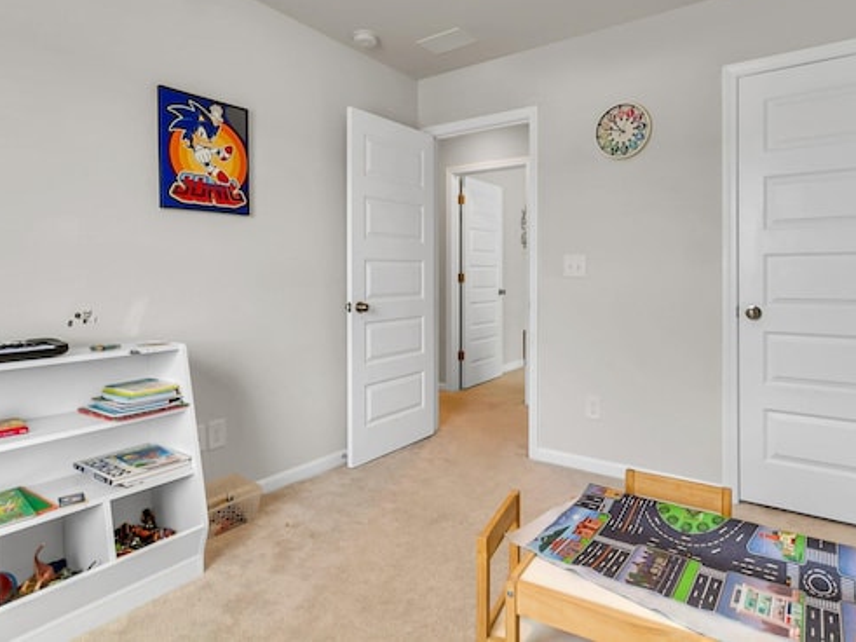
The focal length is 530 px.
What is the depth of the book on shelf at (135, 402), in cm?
190.7
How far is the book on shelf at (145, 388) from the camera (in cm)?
196.5
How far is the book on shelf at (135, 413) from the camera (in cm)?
188.3
